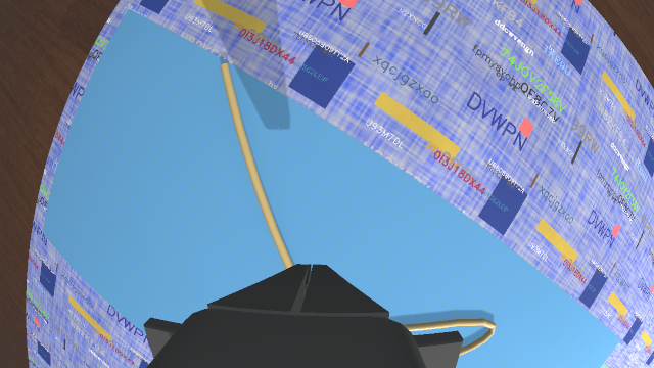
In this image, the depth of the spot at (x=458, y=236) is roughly 0.192 m.
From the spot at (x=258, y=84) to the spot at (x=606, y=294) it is 0.381 m.
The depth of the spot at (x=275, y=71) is 0.185 m.
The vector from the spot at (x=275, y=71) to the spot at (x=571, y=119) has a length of 0.235 m.
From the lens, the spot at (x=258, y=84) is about 0.186 m away.
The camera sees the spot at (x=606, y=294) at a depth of 0.194 m.
